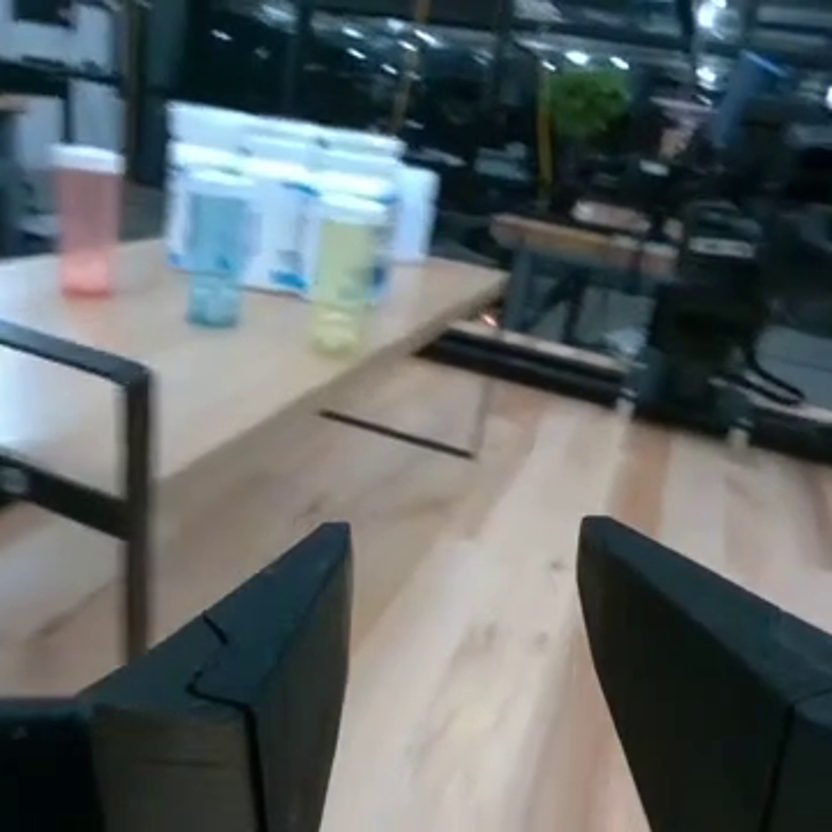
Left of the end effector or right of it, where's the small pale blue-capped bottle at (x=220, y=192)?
left
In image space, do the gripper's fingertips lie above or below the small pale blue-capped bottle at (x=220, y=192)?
below
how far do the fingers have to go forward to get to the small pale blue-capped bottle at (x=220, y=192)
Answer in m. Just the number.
0.218
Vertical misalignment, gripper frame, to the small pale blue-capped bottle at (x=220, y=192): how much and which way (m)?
0.041 up
